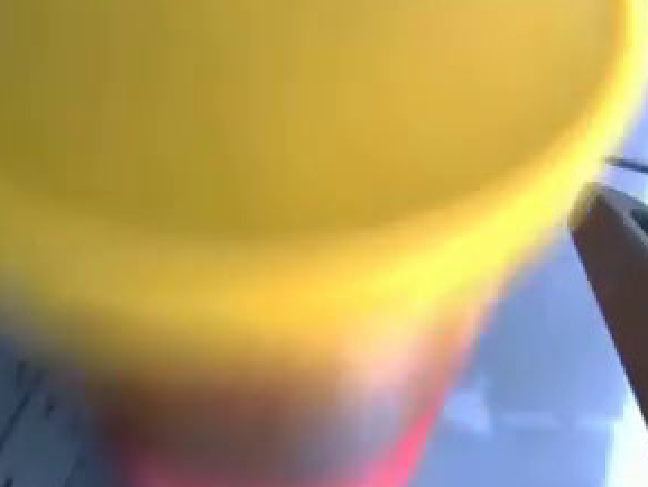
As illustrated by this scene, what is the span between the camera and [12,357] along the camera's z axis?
18.9cm

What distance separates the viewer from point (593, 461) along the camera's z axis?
0.251 metres

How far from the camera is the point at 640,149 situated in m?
0.322

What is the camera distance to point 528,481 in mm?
247
